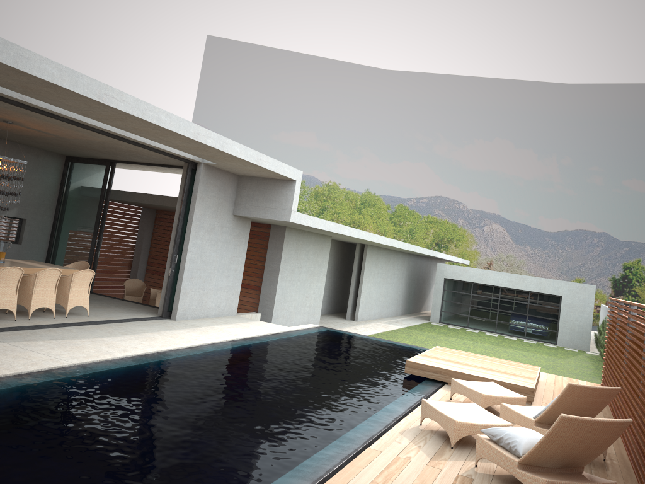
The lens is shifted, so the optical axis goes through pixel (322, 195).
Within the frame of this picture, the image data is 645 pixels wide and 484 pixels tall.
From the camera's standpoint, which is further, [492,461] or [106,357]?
[106,357]

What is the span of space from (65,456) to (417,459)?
3.07 meters

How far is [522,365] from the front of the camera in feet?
34.6

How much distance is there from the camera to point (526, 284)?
974 inches

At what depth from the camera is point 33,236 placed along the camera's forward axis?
13.6 metres

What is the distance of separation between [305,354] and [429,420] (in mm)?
3441

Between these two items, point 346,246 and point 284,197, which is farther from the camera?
point 346,246

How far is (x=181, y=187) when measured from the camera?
462 inches

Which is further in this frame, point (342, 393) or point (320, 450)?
point (342, 393)

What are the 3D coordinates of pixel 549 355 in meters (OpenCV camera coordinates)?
(8.11, 5.73, 19.89)

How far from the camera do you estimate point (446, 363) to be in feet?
30.9

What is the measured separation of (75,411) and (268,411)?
6.50 ft

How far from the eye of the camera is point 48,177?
13842mm

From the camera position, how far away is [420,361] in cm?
930

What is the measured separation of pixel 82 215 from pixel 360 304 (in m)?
11.4

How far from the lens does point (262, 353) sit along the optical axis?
927 centimetres

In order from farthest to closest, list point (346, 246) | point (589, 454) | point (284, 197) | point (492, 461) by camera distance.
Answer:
point (346, 246) > point (284, 197) > point (492, 461) > point (589, 454)

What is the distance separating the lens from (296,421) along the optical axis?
5.89 m

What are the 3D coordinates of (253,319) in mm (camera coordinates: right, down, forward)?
(-1750, 3142, 14119)

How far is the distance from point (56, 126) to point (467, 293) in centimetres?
2057

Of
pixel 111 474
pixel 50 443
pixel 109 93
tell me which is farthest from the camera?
pixel 109 93

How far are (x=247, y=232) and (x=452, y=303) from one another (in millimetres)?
15414

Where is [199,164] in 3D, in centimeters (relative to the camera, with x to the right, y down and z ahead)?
(-256, -64, 1163)
